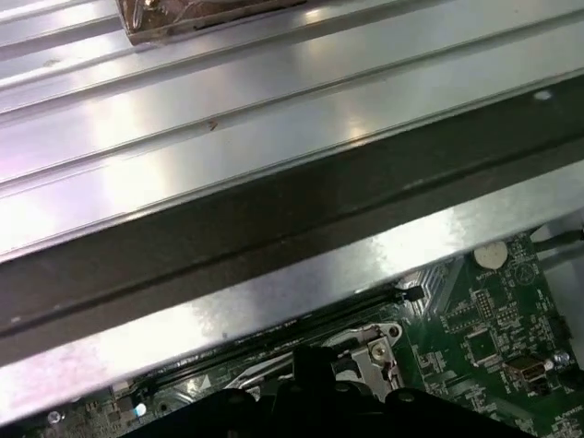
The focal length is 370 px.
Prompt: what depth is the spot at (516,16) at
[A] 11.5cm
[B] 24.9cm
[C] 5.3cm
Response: B

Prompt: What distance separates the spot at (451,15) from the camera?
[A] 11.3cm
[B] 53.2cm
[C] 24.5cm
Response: C

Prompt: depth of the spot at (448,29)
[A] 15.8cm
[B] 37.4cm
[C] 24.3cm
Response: C

